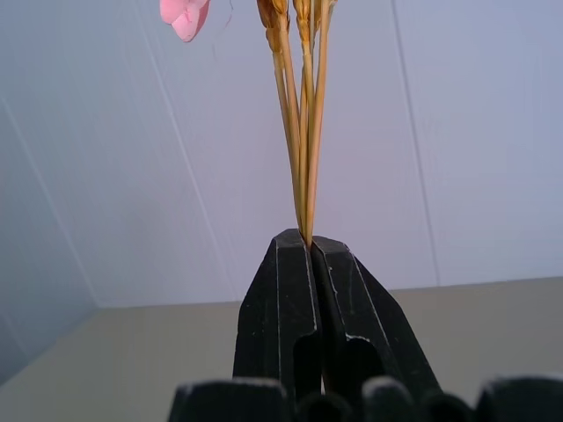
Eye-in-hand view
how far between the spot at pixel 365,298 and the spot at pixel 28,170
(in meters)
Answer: about 0.953 meters
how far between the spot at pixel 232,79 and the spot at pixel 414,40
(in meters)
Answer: about 0.285 meters
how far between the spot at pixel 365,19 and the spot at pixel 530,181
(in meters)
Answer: about 0.334 meters
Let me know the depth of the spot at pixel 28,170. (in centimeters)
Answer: about 80.1 centimeters
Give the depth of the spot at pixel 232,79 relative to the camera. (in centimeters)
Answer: about 57.9 centimeters
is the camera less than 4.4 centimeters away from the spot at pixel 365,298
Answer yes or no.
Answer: no
